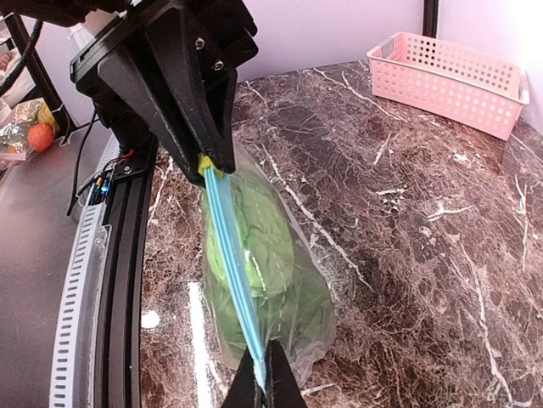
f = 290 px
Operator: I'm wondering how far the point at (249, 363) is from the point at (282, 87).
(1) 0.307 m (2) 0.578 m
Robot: (2)
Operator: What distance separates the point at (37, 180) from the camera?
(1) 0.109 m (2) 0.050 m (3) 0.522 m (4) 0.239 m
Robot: (3)
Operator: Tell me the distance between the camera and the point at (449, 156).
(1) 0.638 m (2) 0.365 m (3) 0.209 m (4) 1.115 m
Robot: (2)
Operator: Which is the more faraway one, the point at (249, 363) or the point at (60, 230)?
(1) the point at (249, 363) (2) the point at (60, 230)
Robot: (2)
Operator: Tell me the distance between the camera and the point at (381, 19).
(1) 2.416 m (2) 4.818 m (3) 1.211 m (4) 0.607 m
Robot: (4)
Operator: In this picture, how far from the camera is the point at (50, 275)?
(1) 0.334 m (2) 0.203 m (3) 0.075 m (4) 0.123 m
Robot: (1)
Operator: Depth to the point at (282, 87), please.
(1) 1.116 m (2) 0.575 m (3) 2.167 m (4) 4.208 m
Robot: (2)
